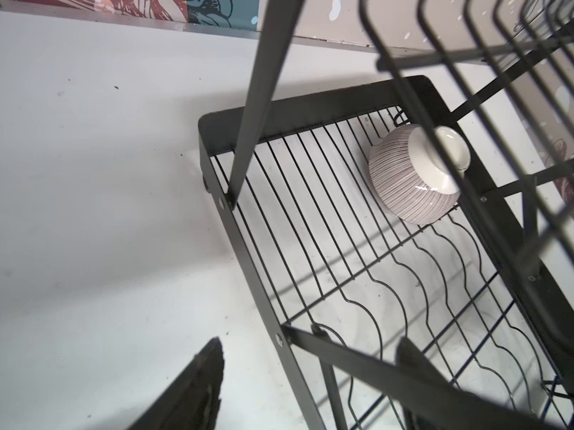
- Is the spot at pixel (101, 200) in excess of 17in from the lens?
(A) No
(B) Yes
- A
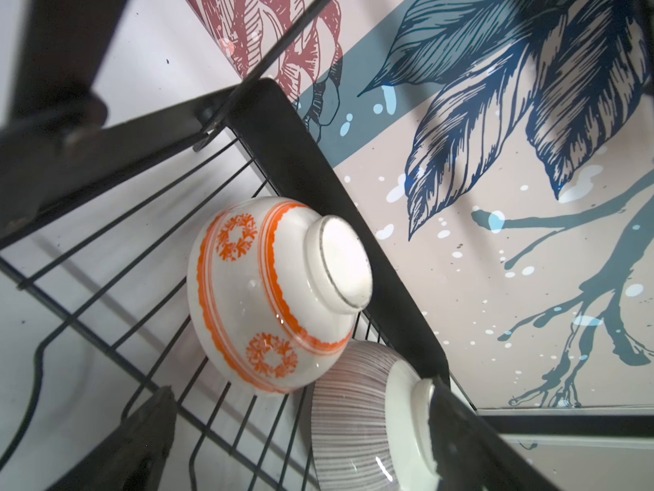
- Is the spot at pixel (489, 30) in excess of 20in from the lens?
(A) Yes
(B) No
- B
